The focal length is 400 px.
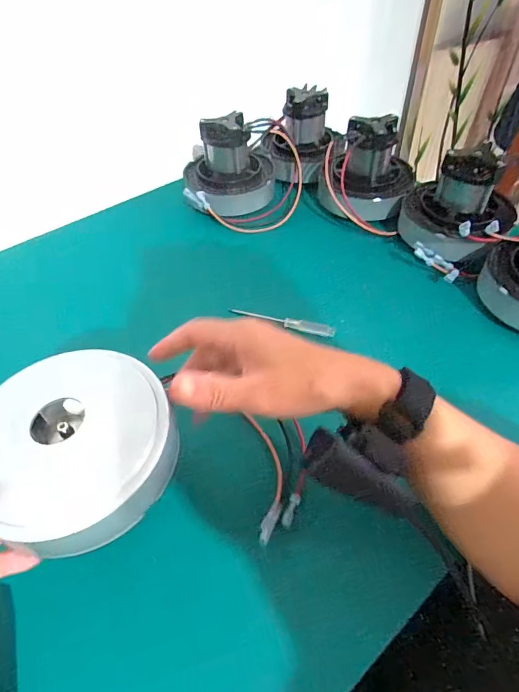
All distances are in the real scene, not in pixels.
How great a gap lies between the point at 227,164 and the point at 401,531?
48.1cm

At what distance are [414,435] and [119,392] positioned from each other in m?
0.185

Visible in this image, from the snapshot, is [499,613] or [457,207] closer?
[499,613]

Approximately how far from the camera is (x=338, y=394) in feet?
0.808

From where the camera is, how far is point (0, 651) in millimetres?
255

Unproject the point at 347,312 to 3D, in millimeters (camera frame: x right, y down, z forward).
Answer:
(123, -47, 561)

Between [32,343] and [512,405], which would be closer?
[512,405]

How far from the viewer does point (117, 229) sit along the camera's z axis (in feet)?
2.036

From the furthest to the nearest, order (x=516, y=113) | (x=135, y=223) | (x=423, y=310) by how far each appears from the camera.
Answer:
(x=516, y=113) > (x=135, y=223) > (x=423, y=310)

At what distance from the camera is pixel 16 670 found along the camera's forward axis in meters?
0.251

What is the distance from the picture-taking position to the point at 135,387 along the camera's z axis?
25.7cm

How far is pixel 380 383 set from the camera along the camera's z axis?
0.252 m

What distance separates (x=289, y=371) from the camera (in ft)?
0.797

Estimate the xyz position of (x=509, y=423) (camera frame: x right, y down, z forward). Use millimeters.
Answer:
(280, 86, 451)

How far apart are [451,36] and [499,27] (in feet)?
0.452

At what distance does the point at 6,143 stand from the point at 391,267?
2.502ft

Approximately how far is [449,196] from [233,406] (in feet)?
1.281

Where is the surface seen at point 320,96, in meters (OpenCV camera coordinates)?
(0.086, -0.354, 0.573)

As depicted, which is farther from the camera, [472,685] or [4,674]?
[472,685]

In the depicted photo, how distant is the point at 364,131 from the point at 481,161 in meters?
0.147

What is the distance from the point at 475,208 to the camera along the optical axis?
464 mm

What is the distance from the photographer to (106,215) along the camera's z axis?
0.617 meters

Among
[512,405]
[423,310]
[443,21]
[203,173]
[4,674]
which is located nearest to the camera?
[4,674]
